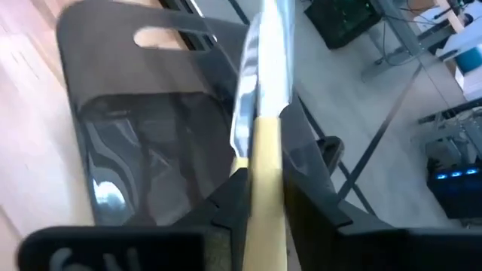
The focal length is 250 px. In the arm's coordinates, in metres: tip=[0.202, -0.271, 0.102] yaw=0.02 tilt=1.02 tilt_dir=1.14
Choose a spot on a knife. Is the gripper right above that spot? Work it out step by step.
Knife: pixel (263, 113)
Going straight down, the gripper lands at: (181, 216)
Error right in the image ≈ -0.014 m (measured parallel to the ground, though from here the point appears right of the landing spot)
Error up in the image ≈ 0.022 m
Image right, in the arm's axes = (cos(yaw), sin(yaw)) = (cos(0.02), sin(0.02)) = (1.000, 0.020)
Image up, in the arm's axes = (-sin(yaw), cos(yaw)) = (-0.020, 1.000)
Move = error right * image right + error up * image up = -0.014 * (1.000, 0.020) + 0.022 * (-0.020, 1.000) = (-0.014, 0.022) m
Goal = tip + move = (0.202, -0.271) + (-0.014, 0.022) = (0.188, -0.249) m
Distance to move = sqrt((-0.014)^2 + 0.022^2) = 0.026 m
Lined up (within 0.02 m)? 0.026 >= 0.02, so no
